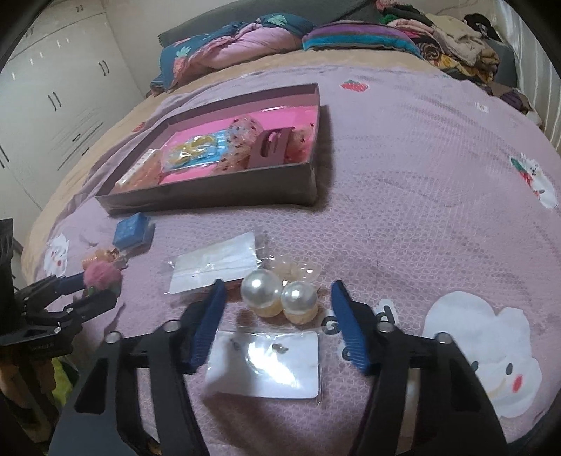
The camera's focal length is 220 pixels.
The camera is separated from point 433,240 by 12.2 cm.
The estimated depth of point 152,137 from the camera is 32.9 cm.
Of point 187,159 and point 132,328, the more remote from the camera is point 187,159.
Of the two, point 300,283 and point 377,324, the one nearest the camera is point 377,324.
Relative to the camera, point 434,236 sits at a depth of 12.4 cm.
The distance separating point 300,283 and point 434,236 is roughly 10.2 cm.
